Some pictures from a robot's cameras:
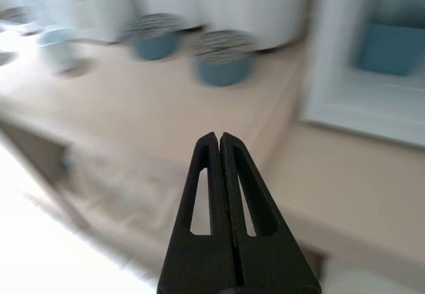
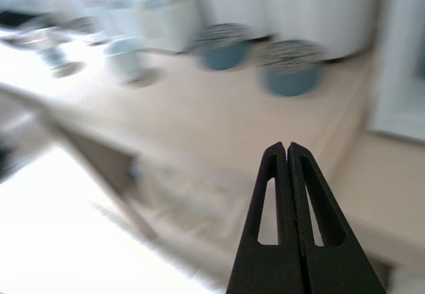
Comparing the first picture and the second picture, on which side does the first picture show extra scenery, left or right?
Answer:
right
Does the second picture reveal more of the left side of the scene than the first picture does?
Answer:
yes
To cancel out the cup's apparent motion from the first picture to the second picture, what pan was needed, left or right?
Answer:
right
